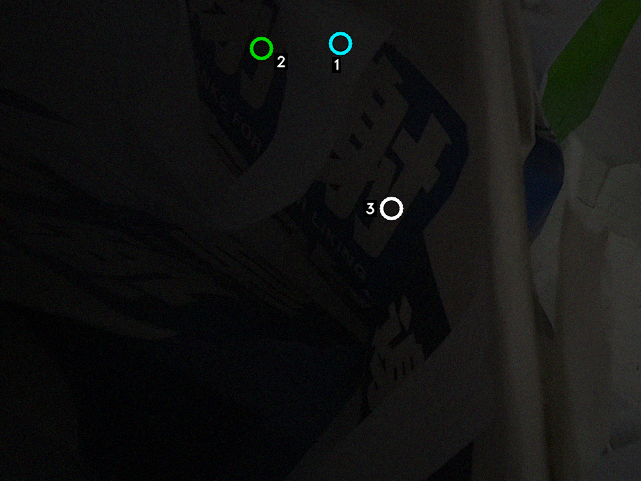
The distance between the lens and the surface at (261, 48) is 201 millimetres.
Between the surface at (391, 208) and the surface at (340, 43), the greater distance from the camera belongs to the surface at (391, 208).
